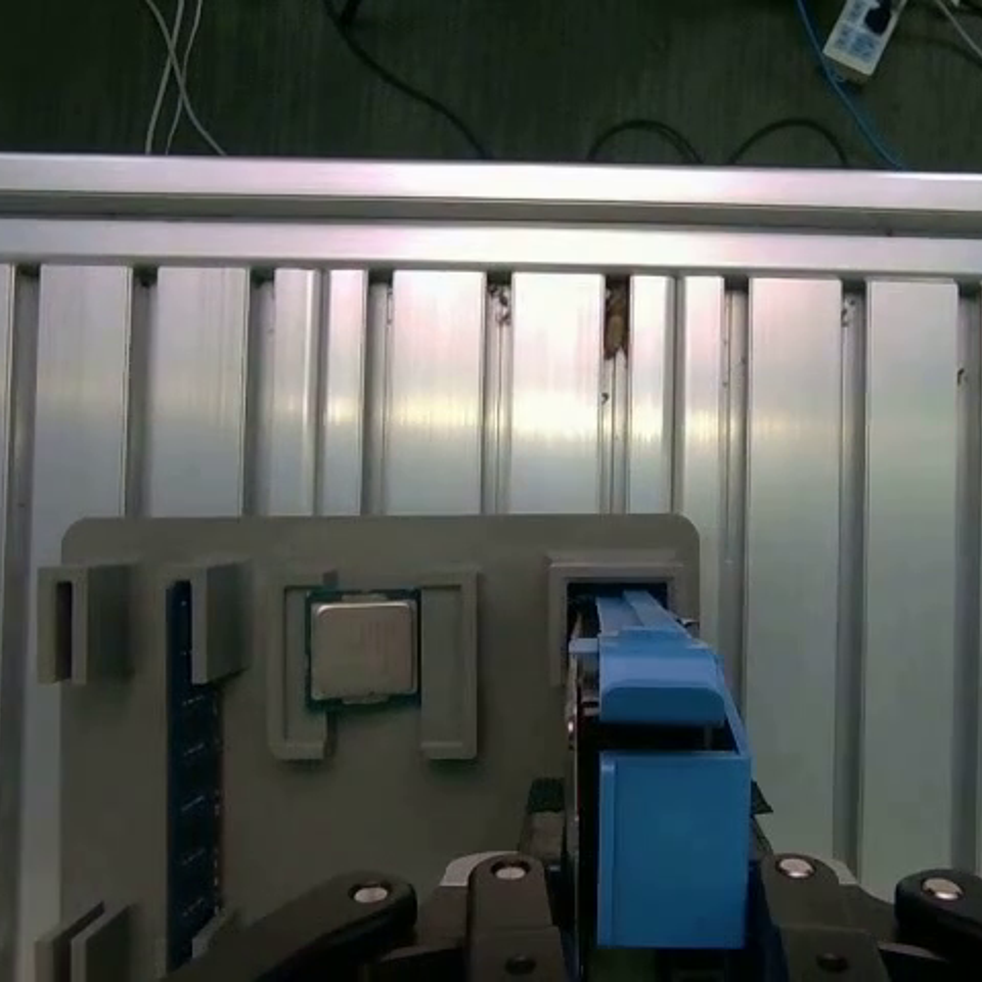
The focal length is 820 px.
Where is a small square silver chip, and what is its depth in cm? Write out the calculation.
Position in the image: (363, 651)
Opposite edges: (309, 649), (416, 649)
Size in pixels = 416 − 309 = 107 px
Actual size ≈ 3.2 cm
Depth = focal length × actual size ÷ size in pixels = 820 × 3.2 ÷ 107 = 24.5 cm
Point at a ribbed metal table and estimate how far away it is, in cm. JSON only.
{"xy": [921, 514], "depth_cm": 27.2}
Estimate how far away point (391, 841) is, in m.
0.26
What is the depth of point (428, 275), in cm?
27.3
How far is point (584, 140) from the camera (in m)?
1.12
